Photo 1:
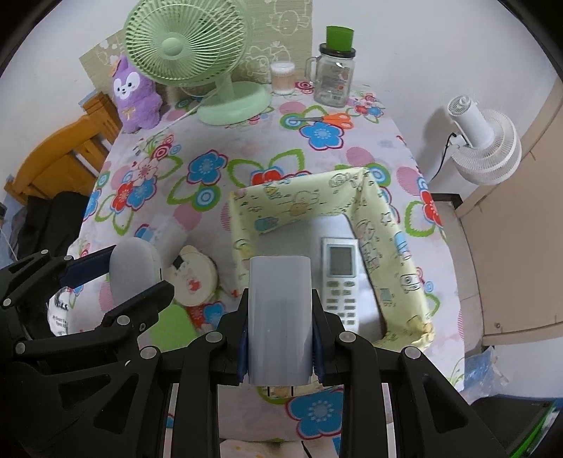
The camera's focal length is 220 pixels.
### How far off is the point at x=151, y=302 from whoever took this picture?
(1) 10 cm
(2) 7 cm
(1)

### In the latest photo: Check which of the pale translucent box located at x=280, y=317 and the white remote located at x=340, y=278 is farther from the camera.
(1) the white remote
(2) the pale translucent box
(1)

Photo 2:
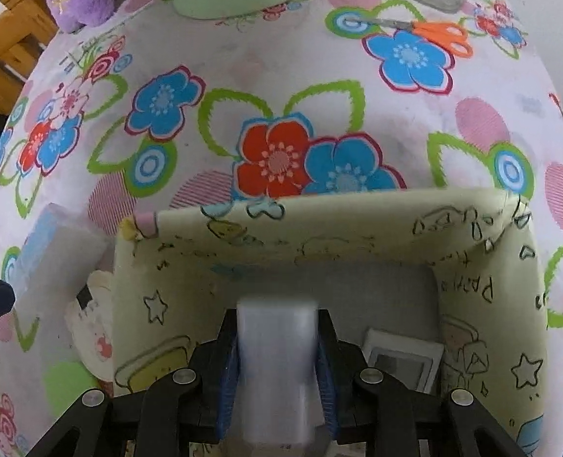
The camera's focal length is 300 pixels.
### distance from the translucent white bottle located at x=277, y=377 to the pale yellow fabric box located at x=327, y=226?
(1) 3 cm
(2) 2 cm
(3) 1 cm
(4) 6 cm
(4)

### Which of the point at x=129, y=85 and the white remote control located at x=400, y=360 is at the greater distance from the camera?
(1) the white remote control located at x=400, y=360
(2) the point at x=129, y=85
(2)

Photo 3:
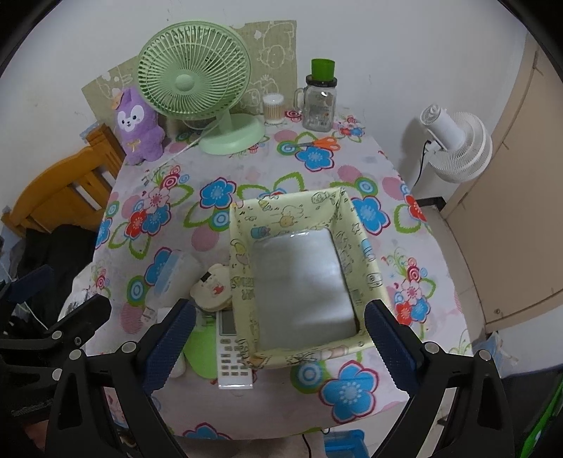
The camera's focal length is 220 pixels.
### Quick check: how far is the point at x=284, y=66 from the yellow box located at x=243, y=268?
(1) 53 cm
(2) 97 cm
(1)

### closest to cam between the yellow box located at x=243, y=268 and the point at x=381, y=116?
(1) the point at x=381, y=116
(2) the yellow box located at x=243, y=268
(2)

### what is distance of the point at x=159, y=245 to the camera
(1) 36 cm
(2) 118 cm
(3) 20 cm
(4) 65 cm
(1)

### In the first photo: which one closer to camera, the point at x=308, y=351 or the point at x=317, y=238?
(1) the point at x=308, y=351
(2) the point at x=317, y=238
(1)

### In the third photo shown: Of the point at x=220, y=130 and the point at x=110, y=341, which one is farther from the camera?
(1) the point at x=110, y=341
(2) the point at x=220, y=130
(2)

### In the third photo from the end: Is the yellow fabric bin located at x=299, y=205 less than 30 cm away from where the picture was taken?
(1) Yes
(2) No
(1)

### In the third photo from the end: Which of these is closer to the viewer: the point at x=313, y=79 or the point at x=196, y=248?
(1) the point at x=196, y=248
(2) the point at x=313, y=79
(1)

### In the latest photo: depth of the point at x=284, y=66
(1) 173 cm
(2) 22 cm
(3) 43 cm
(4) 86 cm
(3)

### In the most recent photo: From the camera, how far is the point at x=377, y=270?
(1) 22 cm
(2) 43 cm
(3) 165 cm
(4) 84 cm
(1)

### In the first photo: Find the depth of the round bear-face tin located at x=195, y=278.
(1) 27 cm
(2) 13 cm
(1)

